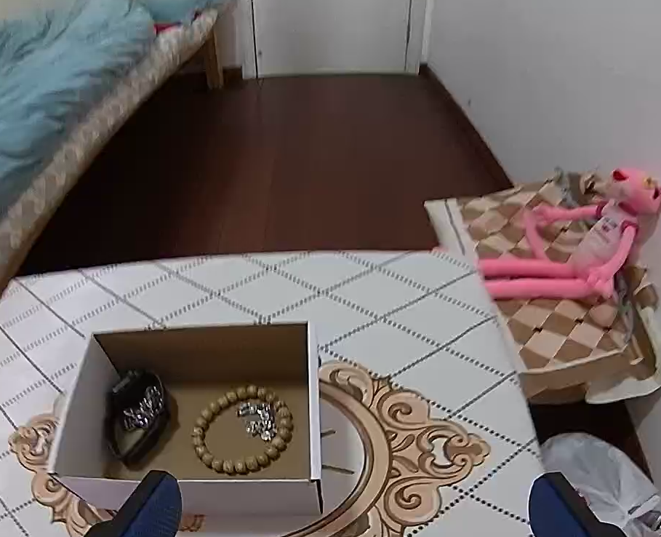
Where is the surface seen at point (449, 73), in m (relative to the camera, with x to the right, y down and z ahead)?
(0.528, -0.932, 1.910)

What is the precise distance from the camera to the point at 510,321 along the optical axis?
0.716m

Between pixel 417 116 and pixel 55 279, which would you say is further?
pixel 417 116

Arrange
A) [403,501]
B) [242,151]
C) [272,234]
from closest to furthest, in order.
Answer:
[403,501]
[272,234]
[242,151]

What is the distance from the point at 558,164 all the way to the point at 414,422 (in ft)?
3.080

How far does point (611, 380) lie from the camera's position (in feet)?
2.058

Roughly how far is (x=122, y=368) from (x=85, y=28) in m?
1.335

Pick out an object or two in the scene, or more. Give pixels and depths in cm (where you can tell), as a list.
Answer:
- silver chain (140, 416)
- wooden bead bracelet (241, 431)
- white plastic bag (603, 490): 53.7 cm
- patterned table (431, 308): 42.4 cm
- open cardboard box (307, 378)
- pink plush toy (584, 248): 73.1 cm

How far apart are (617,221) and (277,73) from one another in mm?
2078

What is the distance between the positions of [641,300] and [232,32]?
223.0 centimetres

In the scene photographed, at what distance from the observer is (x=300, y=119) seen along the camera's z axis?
184.5 cm

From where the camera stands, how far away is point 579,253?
0.745m

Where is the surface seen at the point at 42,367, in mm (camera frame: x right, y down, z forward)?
(-293, 86, 378)

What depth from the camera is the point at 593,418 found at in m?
0.738

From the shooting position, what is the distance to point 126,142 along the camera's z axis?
1780 mm

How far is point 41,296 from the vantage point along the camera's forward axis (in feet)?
1.494

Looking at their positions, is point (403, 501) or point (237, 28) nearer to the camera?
point (403, 501)

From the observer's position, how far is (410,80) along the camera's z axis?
2.279 m
